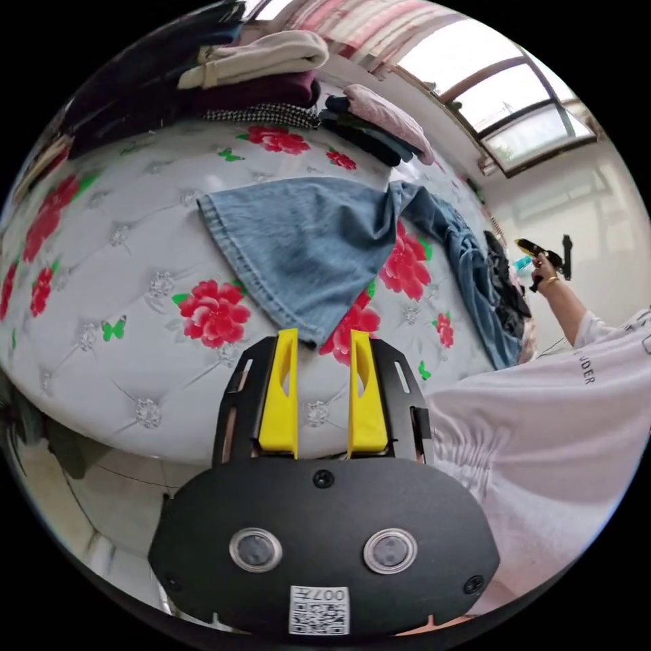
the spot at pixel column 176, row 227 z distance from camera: 174 mm
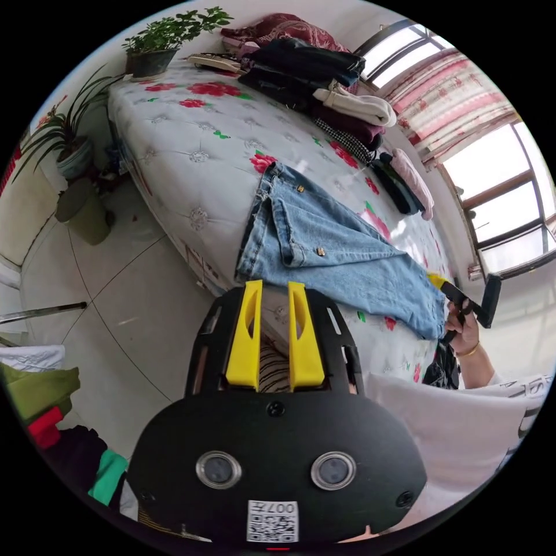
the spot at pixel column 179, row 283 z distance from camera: 805 mm
